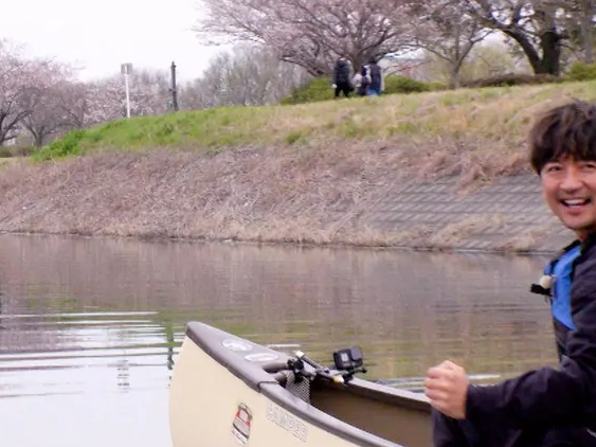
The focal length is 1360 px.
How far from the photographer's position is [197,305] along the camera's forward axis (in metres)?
12.9

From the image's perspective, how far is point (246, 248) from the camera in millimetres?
22524

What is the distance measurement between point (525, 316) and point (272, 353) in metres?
6.74

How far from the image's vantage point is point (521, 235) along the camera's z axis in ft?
66.3

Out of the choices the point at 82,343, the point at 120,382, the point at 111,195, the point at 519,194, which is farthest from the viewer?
the point at 111,195

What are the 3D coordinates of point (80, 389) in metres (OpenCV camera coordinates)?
(-1.34, 1.03, 8.35)

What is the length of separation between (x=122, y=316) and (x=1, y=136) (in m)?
46.4

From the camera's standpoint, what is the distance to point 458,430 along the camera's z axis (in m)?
4.43

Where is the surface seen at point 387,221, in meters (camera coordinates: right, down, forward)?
(1.49, -0.03, 22.95)

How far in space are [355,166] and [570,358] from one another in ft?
71.4

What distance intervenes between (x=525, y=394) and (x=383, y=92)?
29886mm

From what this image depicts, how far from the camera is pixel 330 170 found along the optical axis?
25.9m

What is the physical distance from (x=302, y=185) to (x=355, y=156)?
3.76 ft

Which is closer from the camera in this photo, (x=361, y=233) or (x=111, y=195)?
(x=361, y=233)

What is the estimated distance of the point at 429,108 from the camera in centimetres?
2656

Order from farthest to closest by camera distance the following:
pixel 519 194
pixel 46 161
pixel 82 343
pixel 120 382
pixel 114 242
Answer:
pixel 46 161
pixel 114 242
pixel 519 194
pixel 82 343
pixel 120 382

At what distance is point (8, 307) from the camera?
1289 centimetres

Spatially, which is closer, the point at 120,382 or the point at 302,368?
the point at 302,368

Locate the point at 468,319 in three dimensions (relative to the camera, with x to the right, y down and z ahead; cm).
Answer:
(145, 82, 1181)

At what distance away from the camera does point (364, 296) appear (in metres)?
13.8

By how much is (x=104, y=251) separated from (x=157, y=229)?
15.8 feet

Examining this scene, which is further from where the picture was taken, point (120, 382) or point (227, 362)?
point (120, 382)

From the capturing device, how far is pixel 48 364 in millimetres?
9301
